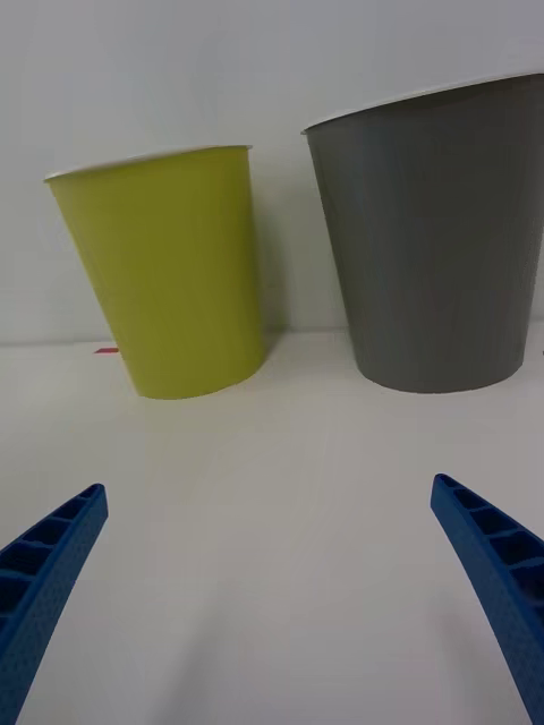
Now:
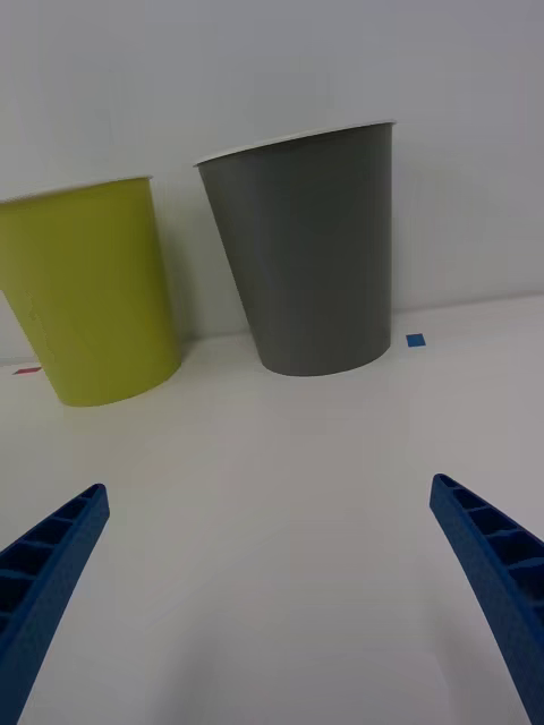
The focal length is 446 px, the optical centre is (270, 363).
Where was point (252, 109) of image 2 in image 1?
[373, 66]
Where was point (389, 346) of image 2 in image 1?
[521, 363]
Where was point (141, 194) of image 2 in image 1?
[236, 164]
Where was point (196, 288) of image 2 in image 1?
[288, 275]
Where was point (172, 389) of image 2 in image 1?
[252, 388]
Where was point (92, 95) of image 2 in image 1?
[194, 55]
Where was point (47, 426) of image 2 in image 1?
[116, 415]
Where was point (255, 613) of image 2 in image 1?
out of view
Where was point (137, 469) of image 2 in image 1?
[204, 485]
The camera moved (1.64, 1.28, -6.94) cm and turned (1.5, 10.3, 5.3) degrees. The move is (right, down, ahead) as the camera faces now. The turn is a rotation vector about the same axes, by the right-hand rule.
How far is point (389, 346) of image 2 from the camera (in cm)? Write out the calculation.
Match in image 1: (521, 363)
Lens distortion: small
Corrected for the turn = (521, 363) rotated by (-1.5, -10.3, -5.3) degrees = (424, 356)
Shift in x = 424 − 389 = 35 px
Pixels from centre = 424 − 270 = 154 px
Depth = (focal length × move right − pixels from centre × move ahead) ÷ shift = (446 × 1.64 − 154 × (-6.94)) ÷ 35 = (731.44 − (-1068.76)) ÷ 35 = 1800.2 ÷ 35 = 51.4 cm
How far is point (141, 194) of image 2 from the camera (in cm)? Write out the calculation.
Match in image 1: (236, 164)
Lens distortion: small
Corrected for the turn = (236, 164) rotated by (-1.5, -10.3, -5.3) degrees = (136, 179)
Shift in y = 179 − 194 = -15 px
Pixels from centre = 179 − 363 = -184 px
Depth = (focal length × move down − pixels from centre × move ahead) ÷ shift = (446 × 1.28 − (-184) × (-6.94)) ÷ (-15) = (570.88 − 1276.96) ÷ (-15) = -706.08 ÷ (-15) = 47.1 cm
